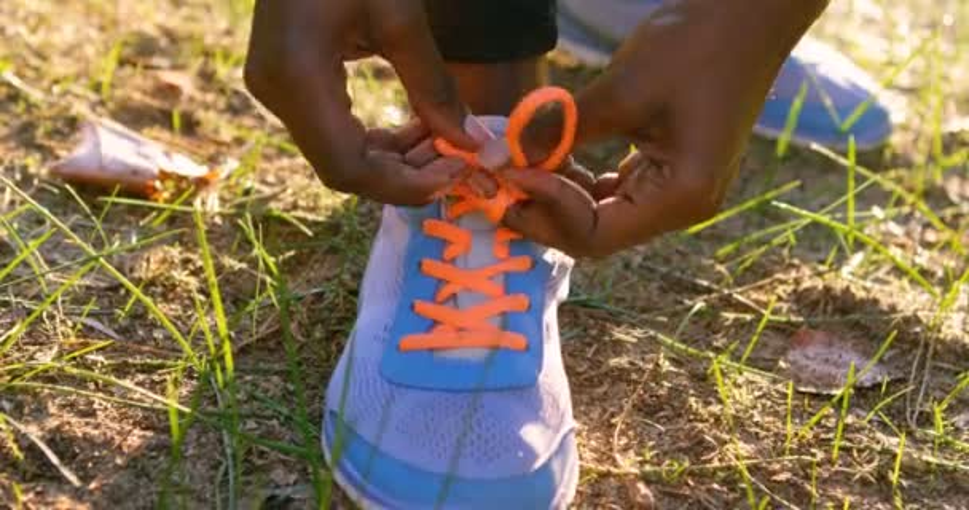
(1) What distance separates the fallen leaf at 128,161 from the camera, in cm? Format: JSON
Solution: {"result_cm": 94.2}
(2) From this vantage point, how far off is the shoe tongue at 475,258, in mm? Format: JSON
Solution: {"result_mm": 815}
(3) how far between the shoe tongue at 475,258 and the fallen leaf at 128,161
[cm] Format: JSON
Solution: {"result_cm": 20.5}
